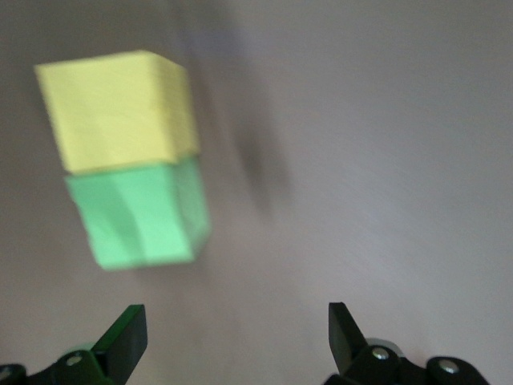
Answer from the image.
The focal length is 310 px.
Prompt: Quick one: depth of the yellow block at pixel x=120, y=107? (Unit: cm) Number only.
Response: 16.6

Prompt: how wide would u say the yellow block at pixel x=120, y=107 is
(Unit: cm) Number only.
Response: 5.9

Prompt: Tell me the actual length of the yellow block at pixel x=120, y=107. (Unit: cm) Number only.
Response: 8.7

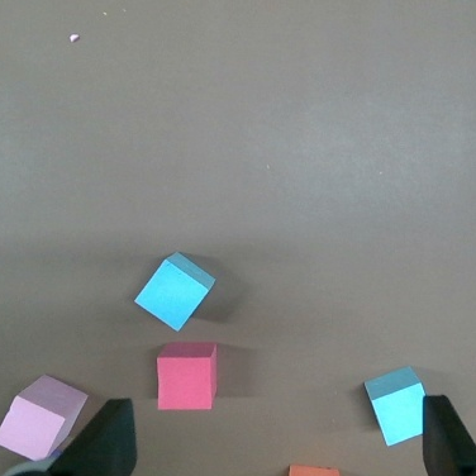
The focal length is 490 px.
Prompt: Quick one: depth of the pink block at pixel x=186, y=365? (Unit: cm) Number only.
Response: 54.6

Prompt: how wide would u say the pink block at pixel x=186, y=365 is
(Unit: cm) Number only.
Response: 6.3

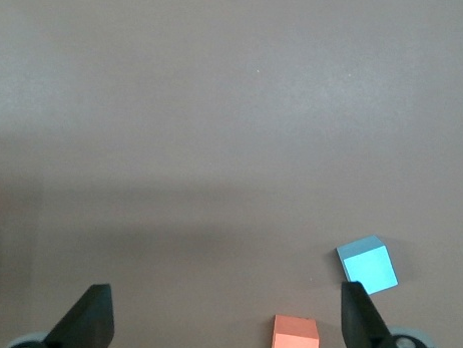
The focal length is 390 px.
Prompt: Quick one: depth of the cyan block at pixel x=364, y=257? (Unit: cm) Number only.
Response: 53.6

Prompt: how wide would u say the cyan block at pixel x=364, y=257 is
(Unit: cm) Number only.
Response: 6.3

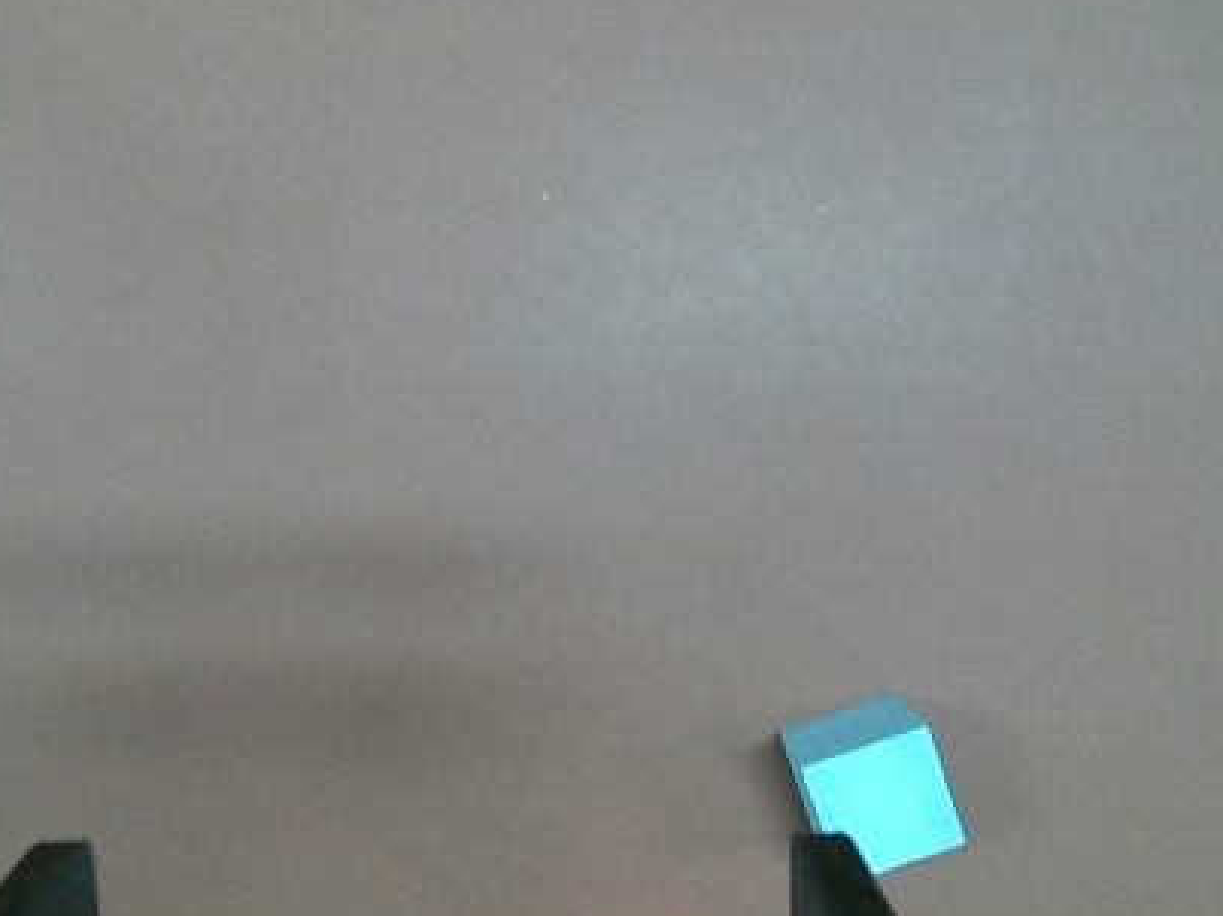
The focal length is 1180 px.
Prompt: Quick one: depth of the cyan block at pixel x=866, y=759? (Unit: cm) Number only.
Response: 53.5

